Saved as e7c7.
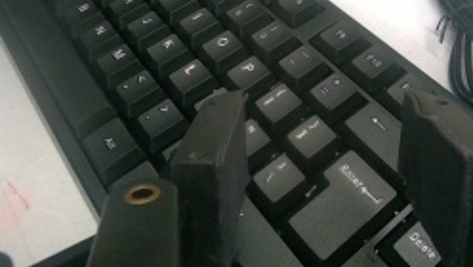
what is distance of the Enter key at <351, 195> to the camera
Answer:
13.3 centimetres.
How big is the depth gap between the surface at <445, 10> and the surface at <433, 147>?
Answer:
11.7 centimetres.
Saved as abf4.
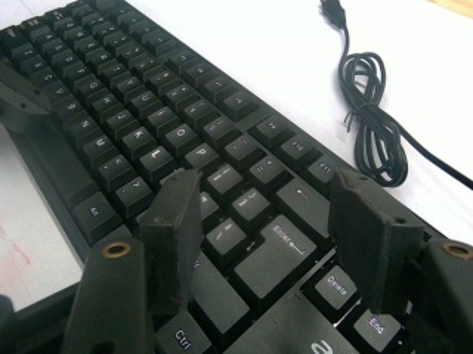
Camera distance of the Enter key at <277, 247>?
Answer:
13.7 centimetres.
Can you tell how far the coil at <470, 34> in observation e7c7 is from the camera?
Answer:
17.5 centimetres.
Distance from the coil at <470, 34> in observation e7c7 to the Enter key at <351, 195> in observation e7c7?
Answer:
10.4 centimetres.
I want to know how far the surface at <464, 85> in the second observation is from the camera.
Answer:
23.0 centimetres.
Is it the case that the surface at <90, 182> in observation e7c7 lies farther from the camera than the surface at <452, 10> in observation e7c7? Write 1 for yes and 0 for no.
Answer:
0
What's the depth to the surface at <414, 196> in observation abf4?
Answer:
17.3 centimetres.
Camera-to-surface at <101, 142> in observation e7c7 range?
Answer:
16.0 centimetres.
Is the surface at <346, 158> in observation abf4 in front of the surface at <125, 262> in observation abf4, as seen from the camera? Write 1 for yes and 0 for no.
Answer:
0
